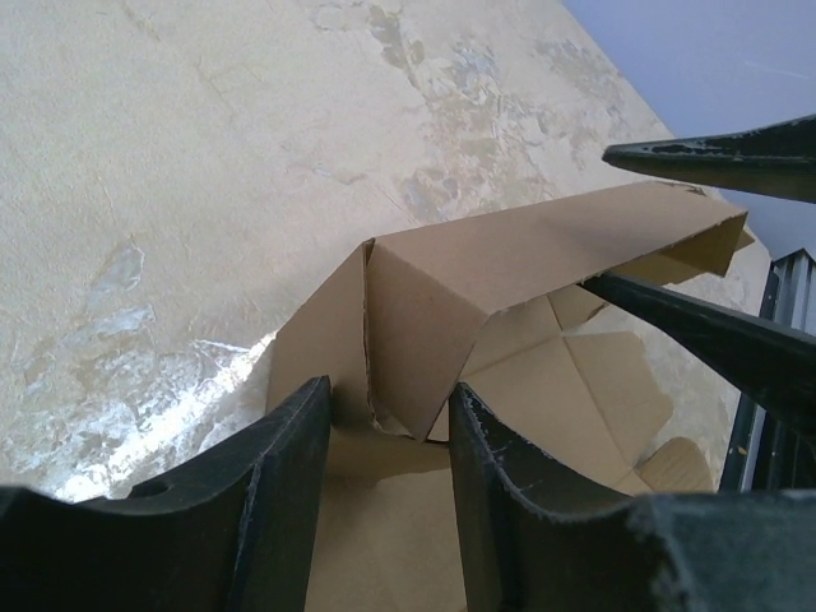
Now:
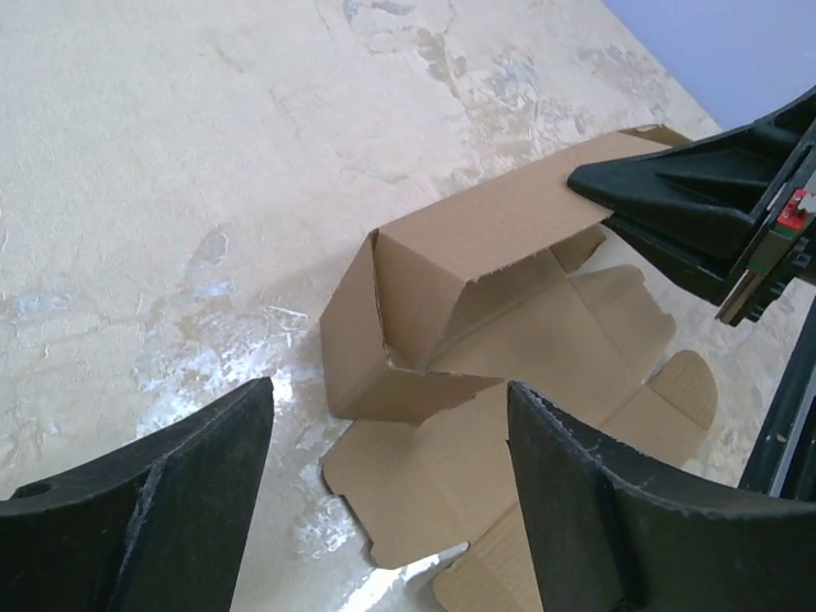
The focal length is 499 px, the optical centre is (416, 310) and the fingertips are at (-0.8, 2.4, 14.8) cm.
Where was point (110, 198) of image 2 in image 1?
out of view
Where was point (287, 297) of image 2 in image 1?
[224, 328]
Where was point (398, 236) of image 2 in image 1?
[400, 251]
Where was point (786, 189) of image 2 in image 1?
out of view
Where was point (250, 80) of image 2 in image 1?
[169, 51]
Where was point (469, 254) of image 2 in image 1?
[494, 279]
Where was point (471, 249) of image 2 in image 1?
[496, 273]
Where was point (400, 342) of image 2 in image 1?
[394, 394]
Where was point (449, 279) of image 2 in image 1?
[466, 310]
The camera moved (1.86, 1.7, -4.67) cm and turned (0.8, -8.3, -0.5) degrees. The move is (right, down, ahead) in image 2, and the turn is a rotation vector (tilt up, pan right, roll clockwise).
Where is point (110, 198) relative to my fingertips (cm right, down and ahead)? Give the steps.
In image 1: out of view, so can't triangulate
Estimated depth ~ 25.2 cm
Right of the camera ~ -15.7 cm
Down from the camera ~ -5.7 cm
Offset = (right, down, depth) - fingertips = (-15.7, -5.7, 25.2) - (-0.8, 2.4, 14.8) = (-14.9, -8.1, 10.4) cm
Between the fingers? no
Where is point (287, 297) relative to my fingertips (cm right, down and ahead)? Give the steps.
In image 1: (224, 328)
Lens distortion: small
With the camera's turn undone = (224, 328) rotated by (-0.8, 8.3, 0.5) degrees = (303, 333)
Shift in y = 333 - 297 = 36 px
Pixels from centre = 333 - 310 = 23 px
Depth = (focal length * move down - pixels from centre * move ahead) / shift = (499 * 1.7 - 23 * (-4.67)) / 36 = (848.3 - (-107.41)) / 36 = 955.71 / 36 = 26.5 cm
Right of the camera = (x - centre x) * depth / focal length = (287 - 416) * 26.5 / 499 = -6.9 cm
Down from the camera = (y - centre y) * depth / focal length = (297 - 310) * 26.5 / 499 = -0.7 cm
Offset = (right, down, depth) - fingertips = (-6.9, -0.7, 26.5) - (-0.8, 2.4, 14.8) = (-6.1, -3.1, 11.7) cm
Between the fingers? no
